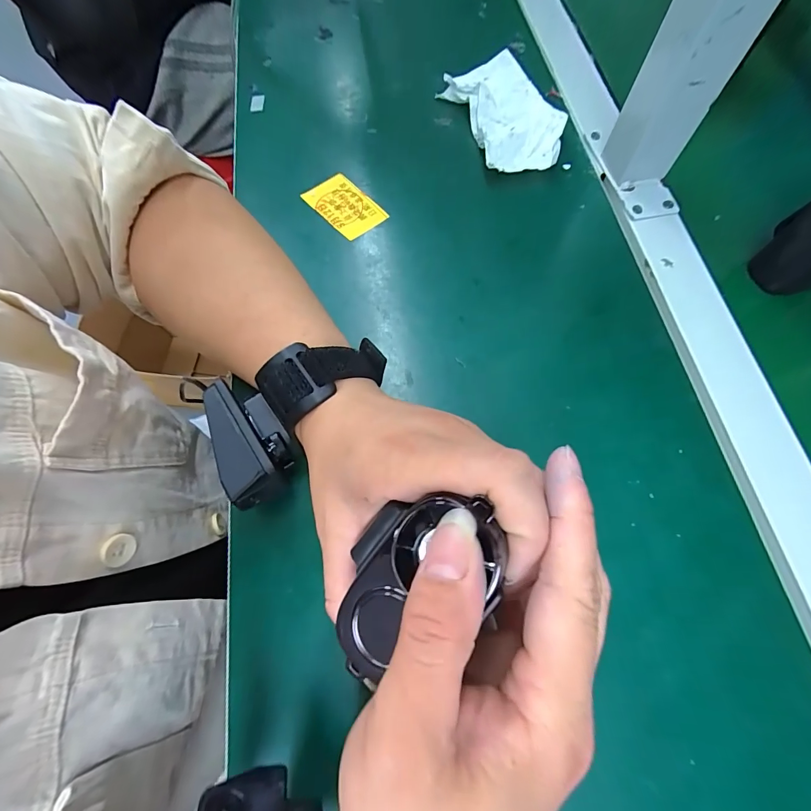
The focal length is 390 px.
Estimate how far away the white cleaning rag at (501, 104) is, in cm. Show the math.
Edges: (473, 69), (546, 169)
Actual size ≈ 10.5 cm
Apparent size = sqrt((546 - 473)^2 + (169 - 69)^2) = 124 px
Depth = focal length * actual size / apparent size = 390 * 10.5 / 124 = 33.0 cm
